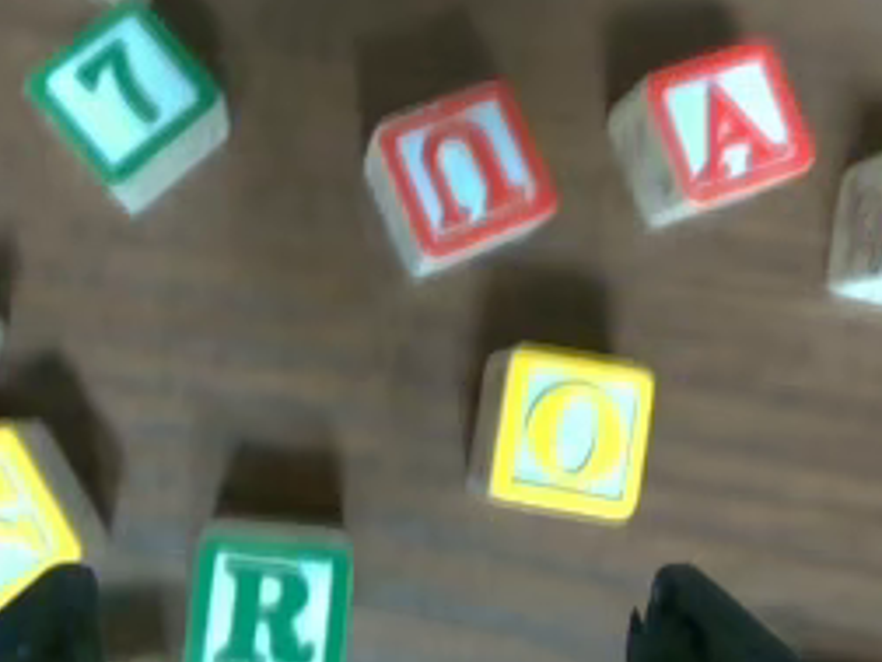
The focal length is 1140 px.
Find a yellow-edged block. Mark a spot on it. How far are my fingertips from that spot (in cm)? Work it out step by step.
Where the fingertips would meet: at (350, 631), depth: about 9.5 cm
Yellow-edged block: at (558, 450), depth: about 22.5 cm
Ahead = object depth - fingertip depth = 22.5 - 9.5 = 13.0 cm
Right of the fingertips: about 4.0 cm
Down from the fingertips: about 1.0 cm
Straight-line distance = sqrt(ahead^2 + right^2 + down^2) = sqrt(13.0^2 + 4.0^2 + 1.0^2) = 13.6 cm
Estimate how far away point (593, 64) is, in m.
0.269
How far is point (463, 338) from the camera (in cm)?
25.7
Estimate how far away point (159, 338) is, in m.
0.253
